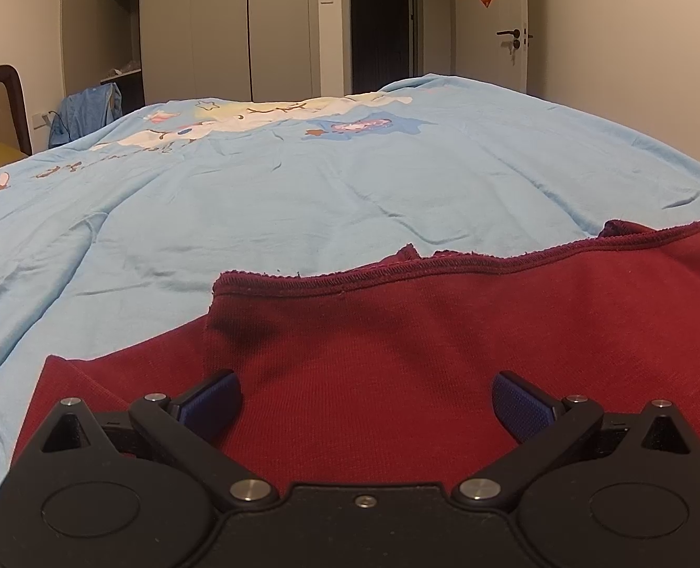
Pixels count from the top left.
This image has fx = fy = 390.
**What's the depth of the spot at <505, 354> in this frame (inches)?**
6.1in

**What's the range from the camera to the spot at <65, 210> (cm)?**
38.2cm

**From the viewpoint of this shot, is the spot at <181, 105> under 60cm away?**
No

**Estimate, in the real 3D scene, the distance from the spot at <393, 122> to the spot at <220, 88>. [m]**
2.233m

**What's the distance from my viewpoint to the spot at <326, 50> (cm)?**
240.0cm

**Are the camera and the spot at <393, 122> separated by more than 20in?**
Yes

